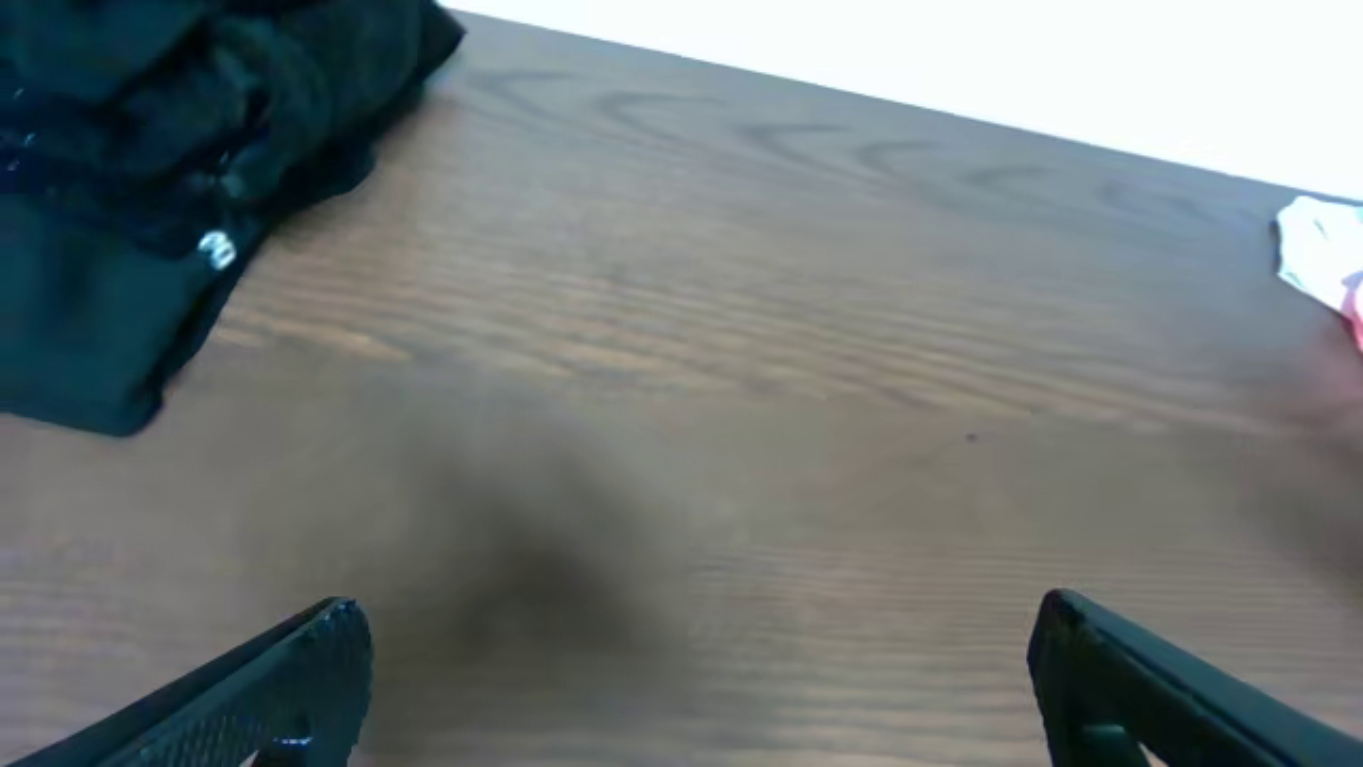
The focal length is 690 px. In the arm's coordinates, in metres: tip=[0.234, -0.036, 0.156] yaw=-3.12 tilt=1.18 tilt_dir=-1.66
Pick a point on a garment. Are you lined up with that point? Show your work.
Garment: at (196, 109)
Where the gripper would land, going straight down: below the image
Gap right in the image ≈ -0.166 m
Gap up in the image ≈ 0.203 m
Image right, in the arm's axes = (cos(yaw), sin(yaw)) = (cos(-3.12), sin(-3.12)) = (-1.000, -0.022)
Image up, in the arm's axes = (-sin(yaw), cos(yaw)) = (0.022, -1.000)
Move = gap right × image right + gap up × image up = -0.166 × (-1.000, -0.022) + 0.203 × (0.022, -1.000) = (0.170, -0.199) m
New position = tip + move = (0.234, -0.036) + (0.170, -0.199) = (0.404, -0.235) m
Distance to move = √(0.170² + (-0.199)²) = 0.262 m
Lined up (within 0.02 m)? 0.262 ≥ 0.02, so no
